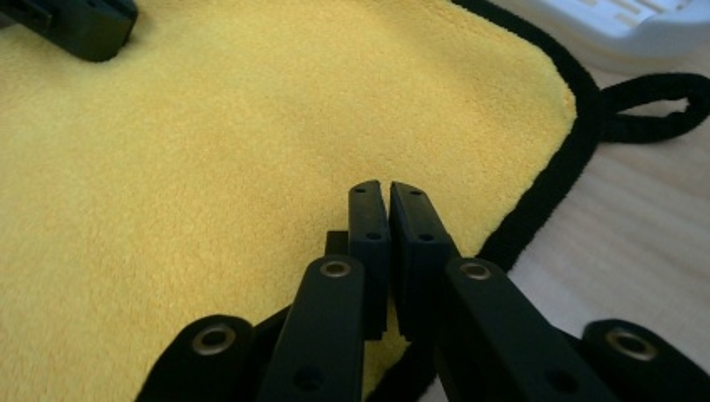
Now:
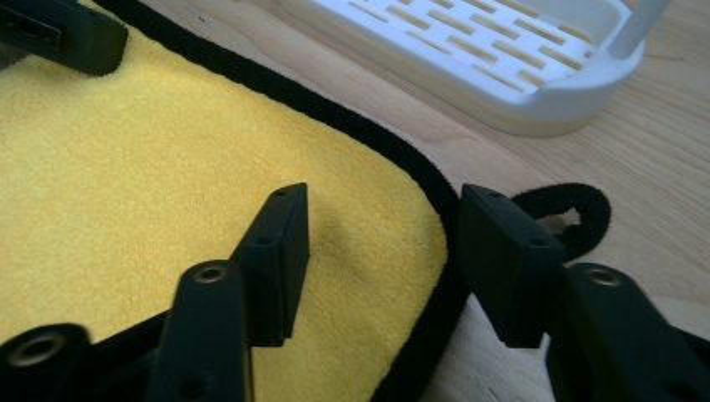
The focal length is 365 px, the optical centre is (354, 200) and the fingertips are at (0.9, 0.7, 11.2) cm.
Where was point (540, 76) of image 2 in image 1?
[636, 19]
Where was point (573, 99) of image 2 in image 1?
[674, 34]
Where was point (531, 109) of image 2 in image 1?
[630, 43]
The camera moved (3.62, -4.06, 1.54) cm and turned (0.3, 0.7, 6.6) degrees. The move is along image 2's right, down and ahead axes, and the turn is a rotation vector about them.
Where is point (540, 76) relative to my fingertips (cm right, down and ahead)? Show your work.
Match in image 1: (636, 19)
Lens distortion: small
With the camera's turn undone = (636, 19) rotated by (-0.3, -0.7, -6.6) degrees = (606, -8)
Disparity in y = -8 - 76 = -84 px
Pixels from centre = -8 - 200 = -208 px
Depth = (focal length * move down - pixels from centre * move ahead) / disparity = (365 * (-4.06) - (-208) * 1.54) / (-84) = (-1481.9 - (-320.32)) / (-84) = -1161.58 / (-84) = 13.8 cm
Right of the camera = (x - centre x) * depth / focal length = (540 - 354) * 13.8 / 365 = 7.0 cm
Down from the camera = (y - centre y) * depth / focal length = (76 - 200) * 13.8 / 365 = -4.7 cm
From the fingertips = (right, down, depth) - fingertips = (7.0, -4.7, 13.8) - (0.9, 0.7, 11.2) = (6.1, -5.4, 2.6) cm
Is that point where the fingertips would close? no
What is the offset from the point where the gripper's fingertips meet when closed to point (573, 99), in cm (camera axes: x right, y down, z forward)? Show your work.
Match in image 1: (674, 34)
Lens distortion: small
With the camera's turn undone = (674, 34) rotated by (-0.3, -0.7, -6.6) degrees = (645, 3)
Disparity in y = 3 - 99 = -96 px
Pixels from centre = 3 - 200 = -197 px
Depth = (focal length * move down - pixels from centre * move ahead) / disparity = (365 * (-4.06) - (-197) * 1.54) / (-96) = (-1481.9 - (-303.38)) / (-96) = -1178.52 / (-96) = 12.3 cm
Right of the camera = (x - centre x) * depth / focal length = (573 - 354) * 12.3 / 365 = 7.4 cm
Down from the camera = (y - centre y) * depth / focal length = (99 - 200) * 12.3 / 365 = -3.4 cm
From the fingertips = (right, down, depth) - fingertips = (7.4, -3.4, 12.3) - (0.9, 0.7, 11.2) = (6.5, -4.1, 1.1) cm
Is that point where the fingertips would close? no
